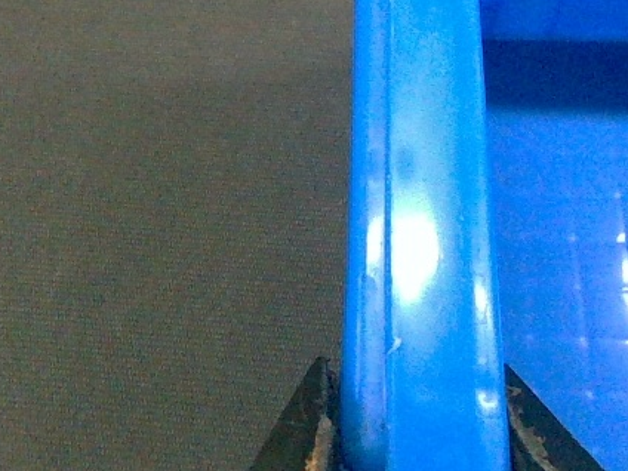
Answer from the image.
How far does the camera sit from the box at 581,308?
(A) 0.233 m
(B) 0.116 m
A
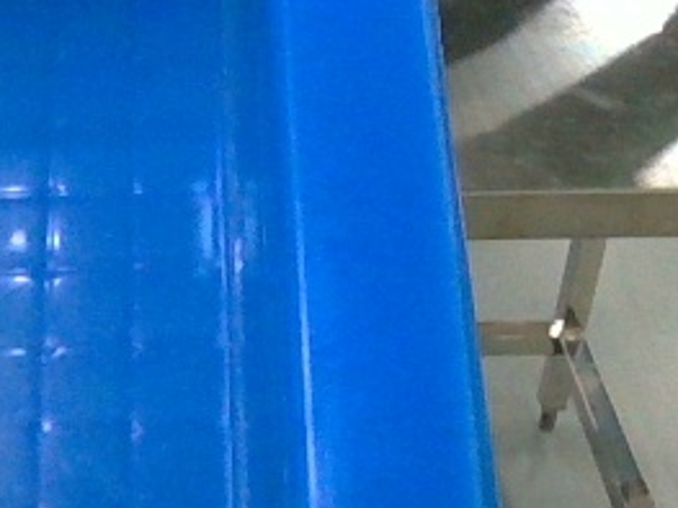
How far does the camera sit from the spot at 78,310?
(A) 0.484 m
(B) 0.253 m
B
